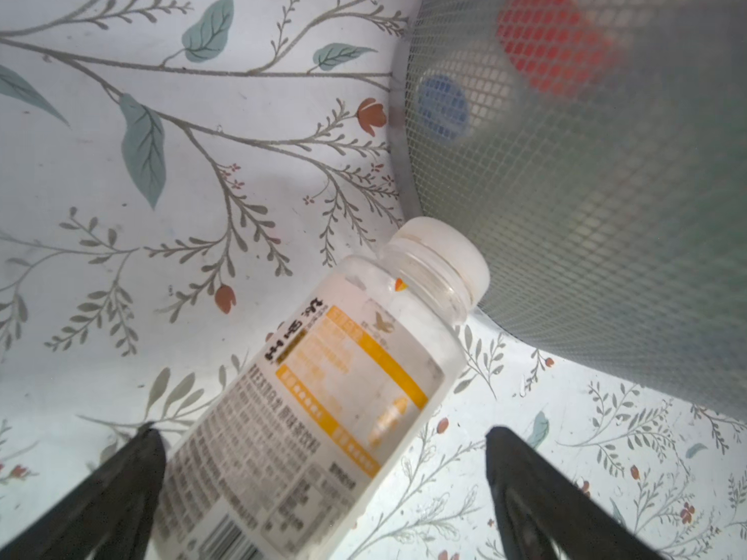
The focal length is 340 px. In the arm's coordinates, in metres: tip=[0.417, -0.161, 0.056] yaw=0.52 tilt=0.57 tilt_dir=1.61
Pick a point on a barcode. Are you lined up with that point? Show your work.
Barcode: at (233, 537)
Going straight down, the gripper lands at: (327, 450)
Offset right in the image: about -0.025 m
Offset up in the image: about -0.015 m
Image right, in the arm's axes = (cos(yaw), sin(yaw)) = (cos(0.52), sin(0.52)) = (0.868, 0.497)
Image up, in the arm's axes = (-sin(yaw), cos(yaw)) = (-0.497, 0.868)
Move = offset right * image right + offset up * image up = -0.025 * (0.868, 0.497) + (-0.015) * (-0.497, 0.868) = (-0.014, -0.025) m
New position = tip + move = (0.417, -0.161) + (-0.014, -0.025) = (0.403, -0.186) m
Length of the move = sqrt((-0.014)^2 + (-0.025)^2) = 0.029 m
Lined up (within 0.02 m)? 0.029 >= 0.02, so no
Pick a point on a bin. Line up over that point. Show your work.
Bin: at (635, 189)
Going straight down, the gripper lands at: (327, 450)
Offset right in the image: about 0.070 m
Offset up in the image: about 0.065 m
Image right, in the arm's axes = (cos(yaw), sin(yaw)) = (cos(0.52), sin(0.52)) = (0.868, 0.497)
Image up, in the arm's axes = (-sin(yaw), cos(yaw)) = (-0.497, 0.868)
Move = offset right * image right + offset up * image up = 0.070 * (0.868, 0.497) + 0.065 * (-0.497, 0.868) = (0.028, 0.091) m
New position = tip + move = (0.417, -0.161) + (0.028, 0.091) = (0.445, -0.070) m
Length of the move = sqrt(0.028^2 + 0.091^2) = 0.095 m
Lined up before moving (within 0.02 m)? 0.095 >= 0.02, so no
